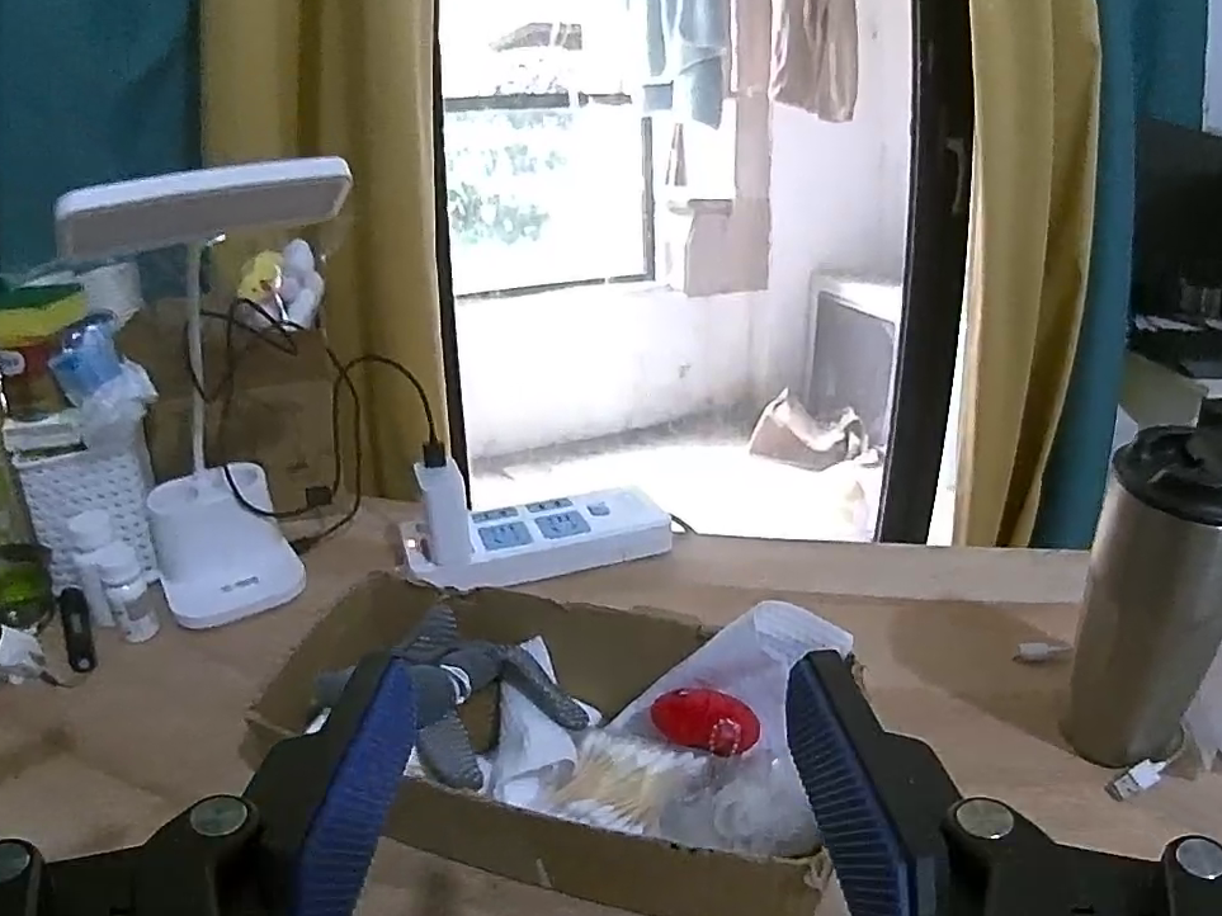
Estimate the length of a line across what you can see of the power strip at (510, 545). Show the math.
Real size ≈ 18.6 cm
Edges: (406, 563), (668, 518)
Size in the image = √((668 - 406)² + (563 - 518)²) = 266 px
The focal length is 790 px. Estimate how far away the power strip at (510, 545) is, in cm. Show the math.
Depth = focal length × real size / size in the image = 790 × 18.6 / 266 = 55.2 cm
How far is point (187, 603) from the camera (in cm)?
47.7
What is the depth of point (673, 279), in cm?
249.2
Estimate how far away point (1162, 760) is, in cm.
31.0
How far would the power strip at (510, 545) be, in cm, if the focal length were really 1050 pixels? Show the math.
Depth = focal length × real size / size in the image = 1050 × 18.6 / 266 = 73.4 cm
